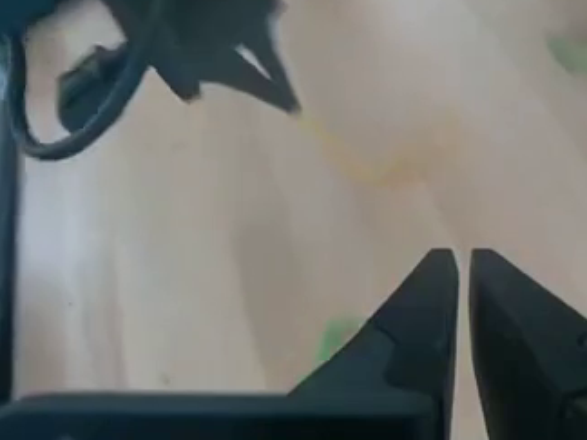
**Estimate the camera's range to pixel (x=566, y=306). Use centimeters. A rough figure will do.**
8 centimeters

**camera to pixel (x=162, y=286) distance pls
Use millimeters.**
444 millimeters

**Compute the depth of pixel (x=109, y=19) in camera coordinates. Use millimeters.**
664 millimeters

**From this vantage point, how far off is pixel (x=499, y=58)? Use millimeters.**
399 millimeters

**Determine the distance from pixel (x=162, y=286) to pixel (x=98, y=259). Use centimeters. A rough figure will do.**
7 centimeters

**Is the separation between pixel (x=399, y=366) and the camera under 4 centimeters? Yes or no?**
no

